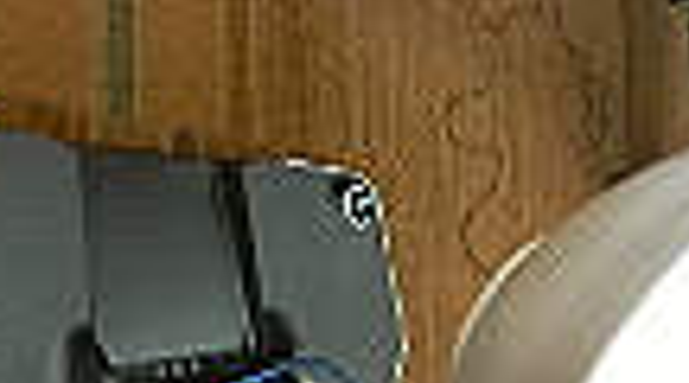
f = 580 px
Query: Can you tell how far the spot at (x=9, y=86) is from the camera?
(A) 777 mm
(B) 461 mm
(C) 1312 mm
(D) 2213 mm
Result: (A) 777 mm
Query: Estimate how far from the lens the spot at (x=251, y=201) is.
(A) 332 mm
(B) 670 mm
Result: (B) 670 mm
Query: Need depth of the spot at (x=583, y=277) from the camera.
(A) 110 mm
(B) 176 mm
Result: (A) 110 mm
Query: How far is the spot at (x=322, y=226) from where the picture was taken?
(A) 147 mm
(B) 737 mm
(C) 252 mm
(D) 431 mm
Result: (B) 737 mm
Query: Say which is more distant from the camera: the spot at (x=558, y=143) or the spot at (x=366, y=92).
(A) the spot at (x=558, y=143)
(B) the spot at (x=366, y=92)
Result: (A) the spot at (x=558, y=143)
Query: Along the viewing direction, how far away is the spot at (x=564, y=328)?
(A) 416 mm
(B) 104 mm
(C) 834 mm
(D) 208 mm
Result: (B) 104 mm
